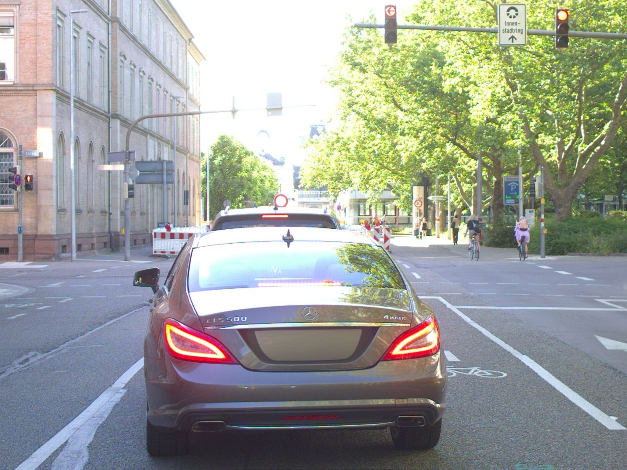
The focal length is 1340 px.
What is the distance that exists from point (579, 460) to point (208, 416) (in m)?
2.54

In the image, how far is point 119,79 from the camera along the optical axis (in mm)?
58250

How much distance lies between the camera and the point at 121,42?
2304 inches

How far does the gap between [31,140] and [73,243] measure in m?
3.84

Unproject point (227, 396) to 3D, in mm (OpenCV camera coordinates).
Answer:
(-473, 886, 7408)

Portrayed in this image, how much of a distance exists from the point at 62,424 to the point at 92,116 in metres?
42.5

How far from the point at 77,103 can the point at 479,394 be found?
127 ft

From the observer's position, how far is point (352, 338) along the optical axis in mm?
7631

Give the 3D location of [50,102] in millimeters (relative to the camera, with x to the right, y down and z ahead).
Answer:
(-9040, -4533, 46275)

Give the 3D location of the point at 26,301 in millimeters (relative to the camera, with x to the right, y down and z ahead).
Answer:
(-5424, 1248, 25489)

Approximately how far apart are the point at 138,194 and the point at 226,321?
54531 mm

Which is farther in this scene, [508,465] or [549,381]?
[549,381]

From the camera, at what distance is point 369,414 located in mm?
7496

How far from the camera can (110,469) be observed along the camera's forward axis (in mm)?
8191

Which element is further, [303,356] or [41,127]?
[41,127]

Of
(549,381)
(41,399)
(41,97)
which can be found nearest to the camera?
(41,399)

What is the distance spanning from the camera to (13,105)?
152 feet

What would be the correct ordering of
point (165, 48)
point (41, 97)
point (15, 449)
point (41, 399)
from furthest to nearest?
point (165, 48) → point (41, 97) → point (41, 399) → point (15, 449)

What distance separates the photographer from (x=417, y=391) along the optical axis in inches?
300

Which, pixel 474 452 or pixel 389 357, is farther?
pixel 474 452

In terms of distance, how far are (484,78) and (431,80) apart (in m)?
12.3

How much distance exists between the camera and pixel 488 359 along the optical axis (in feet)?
47.1

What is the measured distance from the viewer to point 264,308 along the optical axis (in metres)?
7.57
